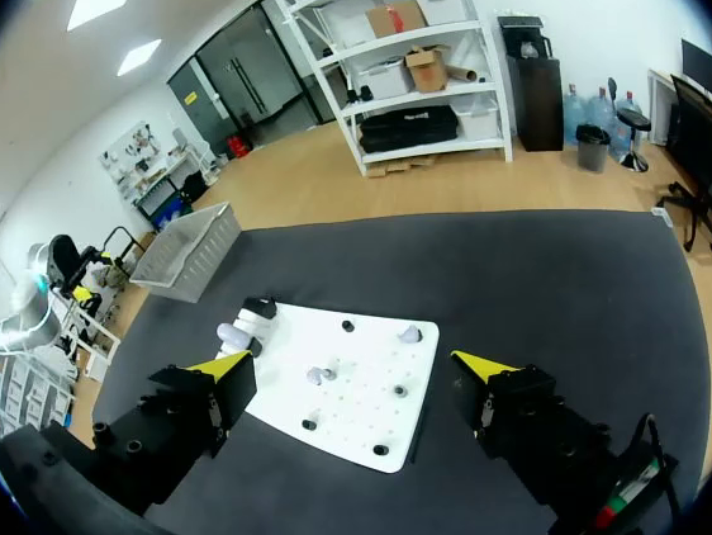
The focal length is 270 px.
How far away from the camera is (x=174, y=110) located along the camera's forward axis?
341.9cm

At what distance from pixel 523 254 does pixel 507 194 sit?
4.487ft

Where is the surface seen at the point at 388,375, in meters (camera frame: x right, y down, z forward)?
(0.032, 0.109, 0.253)

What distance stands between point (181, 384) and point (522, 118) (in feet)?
7.181

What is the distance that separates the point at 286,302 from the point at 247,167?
3.956 metres

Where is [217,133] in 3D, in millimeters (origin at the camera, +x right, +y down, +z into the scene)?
(-2629, -2515, 4126)

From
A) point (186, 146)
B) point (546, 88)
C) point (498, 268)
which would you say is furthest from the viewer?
point (186, 146)

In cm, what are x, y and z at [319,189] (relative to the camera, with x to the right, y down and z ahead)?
(-30.9, -66.5, 221.4)

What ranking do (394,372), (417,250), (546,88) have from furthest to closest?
(546,88)
(417,250)
(394,372)

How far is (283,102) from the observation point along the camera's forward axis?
3.600 meters

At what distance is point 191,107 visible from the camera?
360.8 cm

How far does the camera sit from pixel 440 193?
160.4 centimetres

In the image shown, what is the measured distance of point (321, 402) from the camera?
258 mm

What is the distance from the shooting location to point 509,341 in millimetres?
229

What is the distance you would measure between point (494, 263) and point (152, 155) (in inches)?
194.56

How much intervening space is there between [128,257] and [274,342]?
4.159 meters

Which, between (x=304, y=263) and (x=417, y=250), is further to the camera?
(x=304, y=263)

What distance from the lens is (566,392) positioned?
0.555ft

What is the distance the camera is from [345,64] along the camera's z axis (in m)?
1.712

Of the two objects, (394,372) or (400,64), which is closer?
(394,372)

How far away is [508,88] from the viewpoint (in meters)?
1.465

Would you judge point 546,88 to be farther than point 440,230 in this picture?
Yes

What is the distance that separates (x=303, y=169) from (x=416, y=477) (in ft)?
9.336
